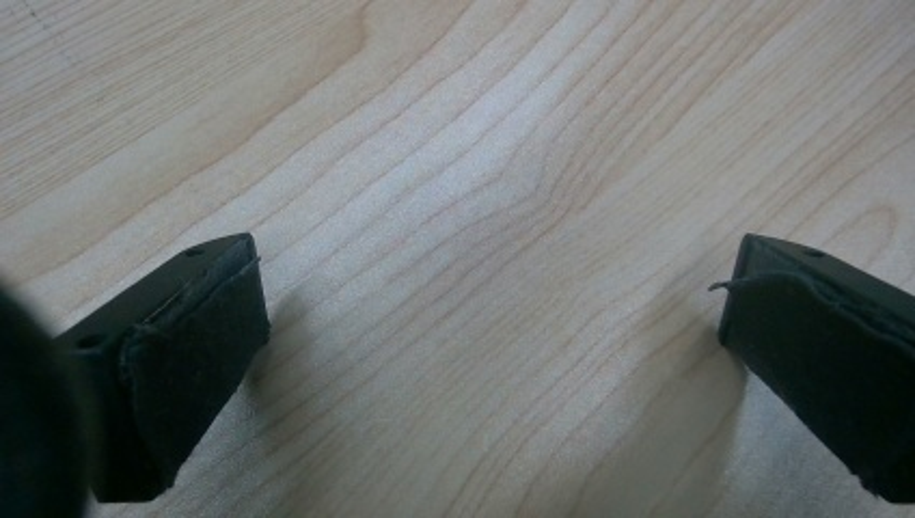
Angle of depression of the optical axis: 67 deg
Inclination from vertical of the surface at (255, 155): 90 deg
